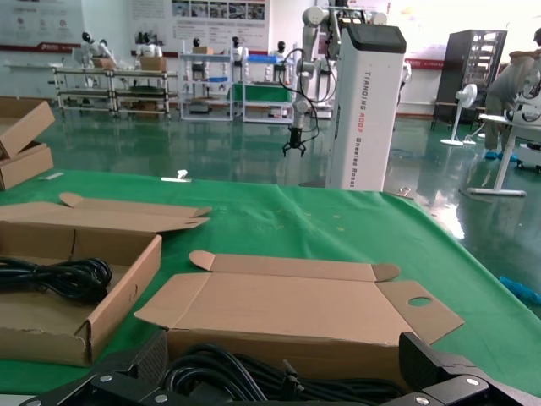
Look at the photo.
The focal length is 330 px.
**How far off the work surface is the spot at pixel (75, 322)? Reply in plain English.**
It's 0.0 centimetres up.

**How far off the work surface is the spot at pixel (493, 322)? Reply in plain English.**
Its height is 0.0 centimetres.

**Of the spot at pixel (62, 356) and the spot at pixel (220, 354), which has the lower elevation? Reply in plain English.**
The spot at pixel (62, 356) is lower.

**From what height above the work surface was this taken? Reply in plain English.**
The camera is at 26.7 centimetres.

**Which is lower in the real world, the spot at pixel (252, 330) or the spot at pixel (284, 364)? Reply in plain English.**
It's the spot at pixel (284, 364).

